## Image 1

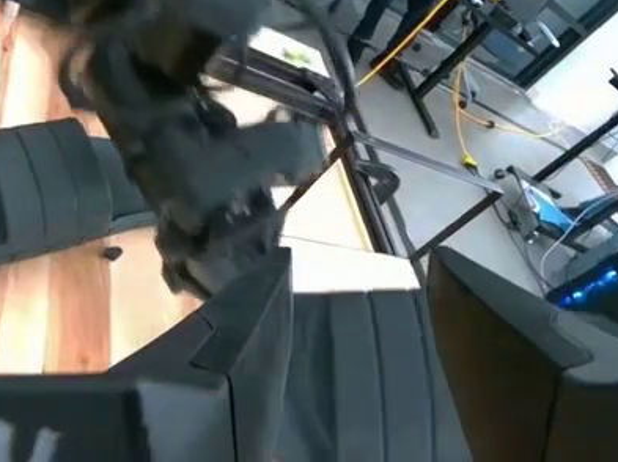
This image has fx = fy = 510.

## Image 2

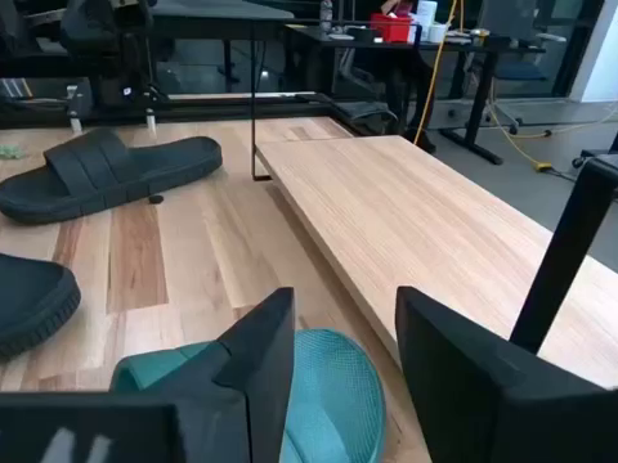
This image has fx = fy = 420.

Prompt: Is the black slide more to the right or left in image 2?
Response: Left.

